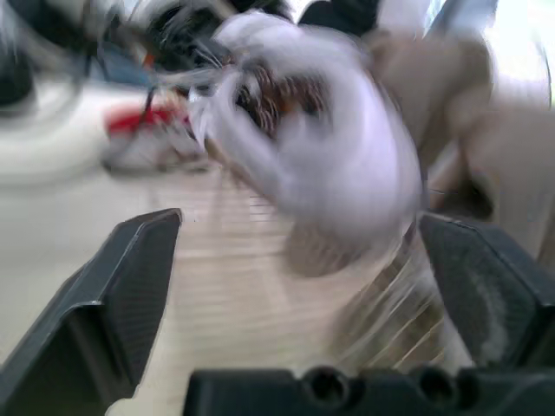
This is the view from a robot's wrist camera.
[request] Who's closer to the camera, the surface at [112, 128] or the surface at [513, 272]?
[reply] The surface at [513, 272].
[request] So how far away from us is the surface at [505, 355] in this picture, in cm?
[reply] 6.6 centimetres.
[request] Where along the depth axis is the surface at [113, 300], counting from the camera, in cm?
[reply] 6.1 centimetres.
[request] How far does the surface at [243, 286] lie from the point of view of this shot, in cm?
[reply] 35.5 centimetres.
